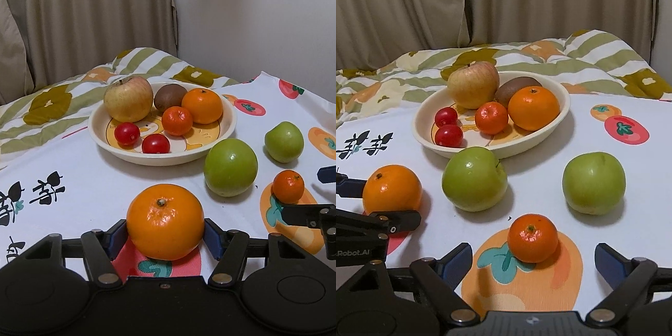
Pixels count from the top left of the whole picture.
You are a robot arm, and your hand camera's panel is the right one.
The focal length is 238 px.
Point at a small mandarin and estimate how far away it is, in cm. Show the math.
Pixel: (533, 238)
Opposite edges: (506, 238), (558, 238)
Span in the image = 558 - 506 = 52 px
Actual span ≈ 3.7 cm
Distance from the camera = focal length · actual span / span in the image = 238 · 3.7 / 52 = 16.9 cm
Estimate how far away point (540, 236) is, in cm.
16.0
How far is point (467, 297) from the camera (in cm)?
15.9
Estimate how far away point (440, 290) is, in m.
0.07
